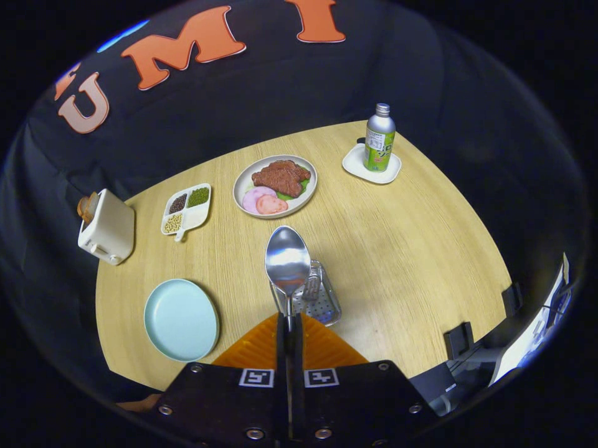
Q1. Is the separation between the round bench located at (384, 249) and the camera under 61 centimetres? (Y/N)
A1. Y

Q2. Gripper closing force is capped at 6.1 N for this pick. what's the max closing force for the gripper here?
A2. The closing force is capped at 6.1 N.

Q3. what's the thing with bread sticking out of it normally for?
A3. toasting bread

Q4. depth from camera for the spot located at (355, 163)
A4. The spot located at (355, 163) sits about 49.7 centimetres away.

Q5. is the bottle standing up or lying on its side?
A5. It's standing upright.

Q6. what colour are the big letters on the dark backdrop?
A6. They're mostly orange, with a paler pinkish one at the left.

